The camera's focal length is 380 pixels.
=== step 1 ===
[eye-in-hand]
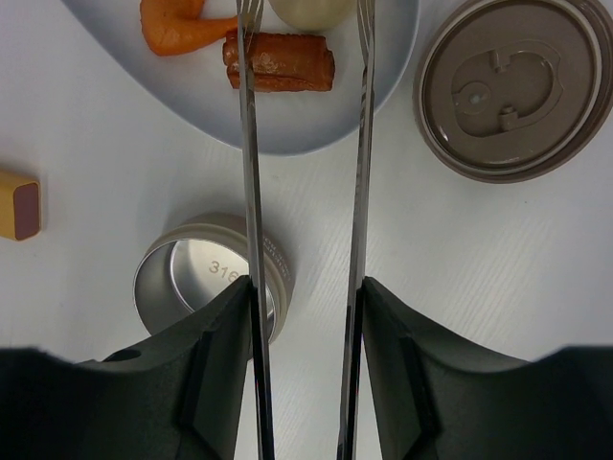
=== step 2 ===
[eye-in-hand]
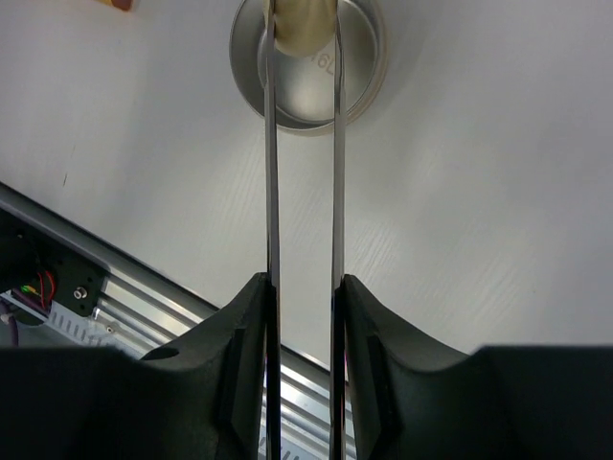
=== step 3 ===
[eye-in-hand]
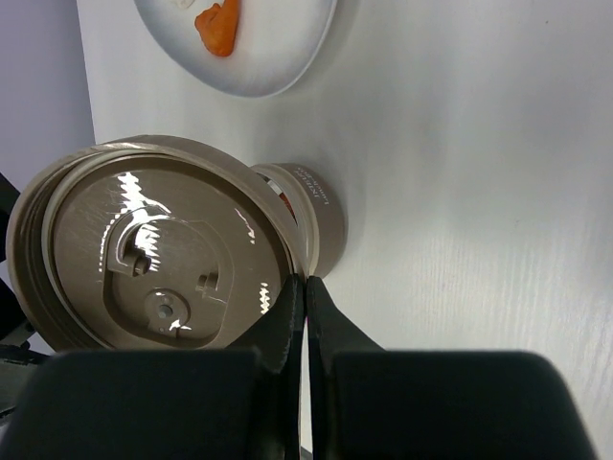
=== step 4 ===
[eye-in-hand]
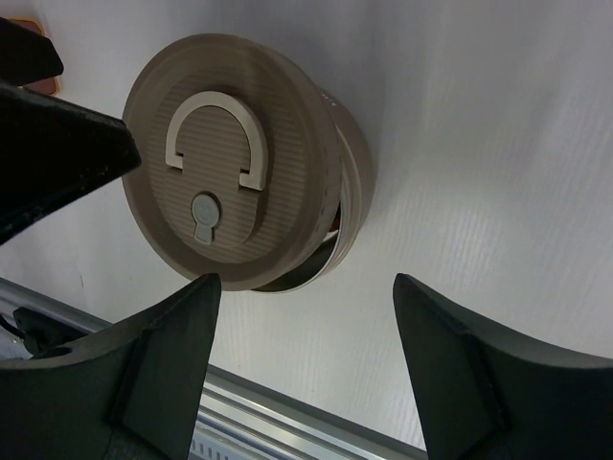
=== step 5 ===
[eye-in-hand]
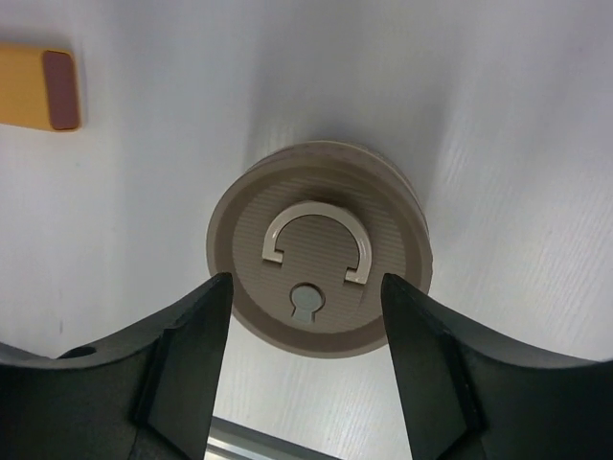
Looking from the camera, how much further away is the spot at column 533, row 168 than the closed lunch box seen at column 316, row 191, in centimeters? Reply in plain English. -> Depth-wise, the spot at column 533, row 168 exceeds the closed lunch box seen at column 316, row 191 by 3.6 cm.
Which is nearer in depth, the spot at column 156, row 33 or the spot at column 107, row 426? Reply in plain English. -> Of the spot at column 156, row 33 and the spot at column 107, row 426, the camera is closer to the spot at column 107, row 426.
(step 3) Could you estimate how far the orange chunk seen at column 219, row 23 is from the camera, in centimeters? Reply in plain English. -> In camera coordinates, the orange chunk seen at column 219, row 23 has a depth of 34.0 cm.
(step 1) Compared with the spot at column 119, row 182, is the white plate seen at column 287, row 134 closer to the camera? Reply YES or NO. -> YES
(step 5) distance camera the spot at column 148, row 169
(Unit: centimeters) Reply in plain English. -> The spot at column 148, row 169 is at a depth of 26.4 cm.
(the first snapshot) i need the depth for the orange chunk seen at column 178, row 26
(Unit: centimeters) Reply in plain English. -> From the look of it, the orange chunk seen at column 178, row 26 is 23.1 cm from the camera.
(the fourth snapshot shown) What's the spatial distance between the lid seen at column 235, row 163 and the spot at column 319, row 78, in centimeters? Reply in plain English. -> The straight-line distance between the lid seen at column 235, row 163 and the spot at column 319, row 78 is 7.7 cm.
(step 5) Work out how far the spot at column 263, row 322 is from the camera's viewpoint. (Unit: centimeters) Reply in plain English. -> Looking through the camera, the spot at column 263, row 322 is about 19.9 cm away.
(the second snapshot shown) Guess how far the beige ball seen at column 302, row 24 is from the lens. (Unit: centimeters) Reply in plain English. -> The scene depth at the beige ball seen at column 302, row 24 is 19.0 cm.
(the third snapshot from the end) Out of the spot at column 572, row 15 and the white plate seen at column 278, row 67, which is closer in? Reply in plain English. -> Between the spot at column 572, row 15 and the white plate seen at column 278, row 67, the one that comes first in depth is the spot at column 572, row 15.
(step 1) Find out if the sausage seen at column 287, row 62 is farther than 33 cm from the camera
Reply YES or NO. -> NO
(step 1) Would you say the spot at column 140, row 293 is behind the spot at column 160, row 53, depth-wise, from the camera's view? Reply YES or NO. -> YES
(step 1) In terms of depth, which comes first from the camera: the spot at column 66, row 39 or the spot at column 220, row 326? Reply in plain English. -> For the spot at column 66, row 39 versus the spot at column 220, row 326, closer to the camera is the spot at column 220, row 326.
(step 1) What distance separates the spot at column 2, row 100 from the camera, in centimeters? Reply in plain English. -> The spot at column 2, row 100 is at a depth of 29.5 cm.
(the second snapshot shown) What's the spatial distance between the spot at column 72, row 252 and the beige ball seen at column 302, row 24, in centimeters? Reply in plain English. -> In the real scene, the spot at column 72, row 252 and the beige ball seen at column 302, row 24 are separated by 36.6 cm, point to point.
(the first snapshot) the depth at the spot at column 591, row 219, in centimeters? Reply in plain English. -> Looking through the camera, the spot at column 591, row 219 is about 26.1 cm away.
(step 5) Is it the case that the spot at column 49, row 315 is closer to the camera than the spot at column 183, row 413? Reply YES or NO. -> NO
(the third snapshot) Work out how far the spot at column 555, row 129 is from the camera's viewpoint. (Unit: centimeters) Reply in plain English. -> Measured from the camera, the spot at column 555, row 129 is 21.0 cm away.
